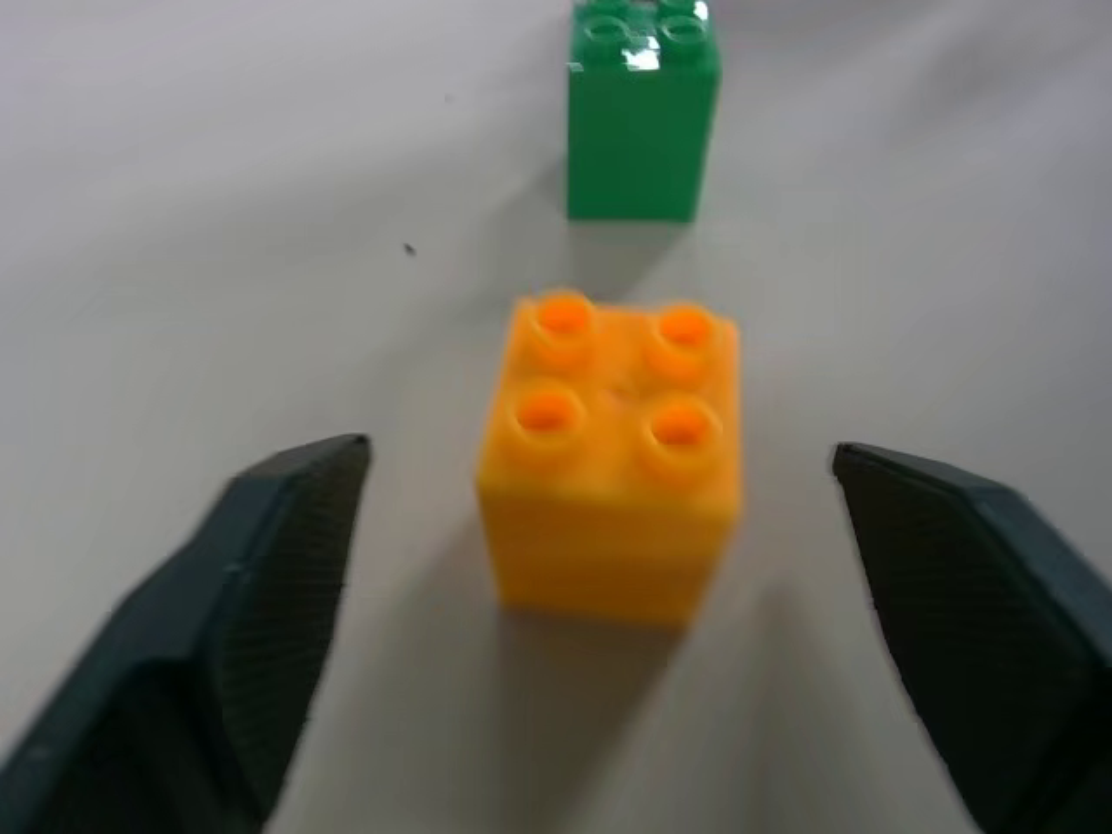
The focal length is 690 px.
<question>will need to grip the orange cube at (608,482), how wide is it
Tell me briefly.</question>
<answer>3.3 cm wide.</answer>
